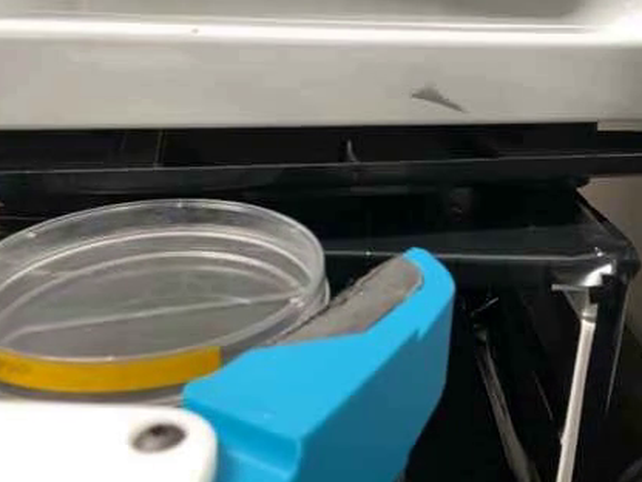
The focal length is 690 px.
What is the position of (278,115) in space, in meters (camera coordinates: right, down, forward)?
(-0.015, -0.044, 0.245)

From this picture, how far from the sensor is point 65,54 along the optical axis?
227 millimetres

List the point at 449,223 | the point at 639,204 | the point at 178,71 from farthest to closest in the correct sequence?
the point at 639,204
the point at 449,223
the point at 178,71

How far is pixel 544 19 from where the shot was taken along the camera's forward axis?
1.106 feet

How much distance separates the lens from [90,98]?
0.765ft

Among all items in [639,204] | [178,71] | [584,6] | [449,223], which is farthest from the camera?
[639,204]

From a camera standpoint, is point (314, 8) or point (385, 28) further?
point (314, 8)

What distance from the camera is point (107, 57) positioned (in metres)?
0.23

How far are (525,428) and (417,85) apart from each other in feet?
0.66

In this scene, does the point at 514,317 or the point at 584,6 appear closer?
the point at 584,6

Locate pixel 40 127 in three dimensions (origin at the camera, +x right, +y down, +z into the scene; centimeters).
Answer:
(-9.2, -3.8, 23.5)

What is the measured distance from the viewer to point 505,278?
0.795 feet

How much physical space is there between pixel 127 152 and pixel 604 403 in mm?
201

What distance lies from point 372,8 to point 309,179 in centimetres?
21.8

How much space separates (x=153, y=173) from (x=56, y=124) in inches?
1.39

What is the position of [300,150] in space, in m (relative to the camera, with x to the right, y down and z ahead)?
(-0.008, -0.034, 0.258)

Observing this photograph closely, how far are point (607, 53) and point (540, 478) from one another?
7.63 inches

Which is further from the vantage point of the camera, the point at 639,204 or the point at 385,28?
the point at 639,204

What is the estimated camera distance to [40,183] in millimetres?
234

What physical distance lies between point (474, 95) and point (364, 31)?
1.85 inches

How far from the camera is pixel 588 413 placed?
0.27 m

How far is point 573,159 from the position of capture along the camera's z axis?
0.838ft

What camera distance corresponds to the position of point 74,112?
0.769 feet
